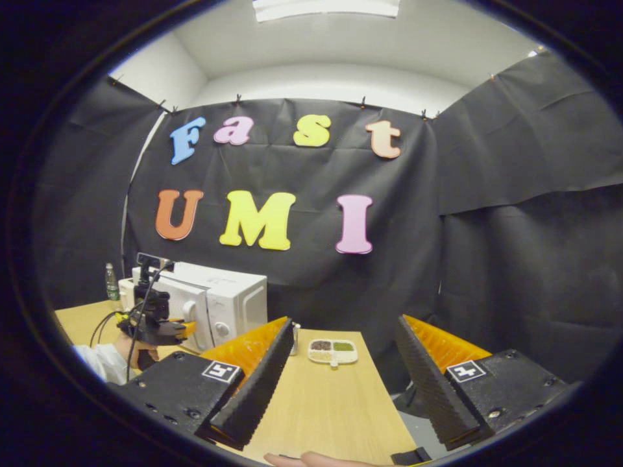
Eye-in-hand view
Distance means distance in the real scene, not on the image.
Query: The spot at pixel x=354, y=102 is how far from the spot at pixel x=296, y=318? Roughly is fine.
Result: roughly 56 inches
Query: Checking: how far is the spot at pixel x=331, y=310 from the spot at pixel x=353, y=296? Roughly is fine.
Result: roughly 5 inches
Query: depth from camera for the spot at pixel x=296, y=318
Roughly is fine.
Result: roughly 35 inches
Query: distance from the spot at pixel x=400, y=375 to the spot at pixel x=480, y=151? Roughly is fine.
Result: roughly 52 inches
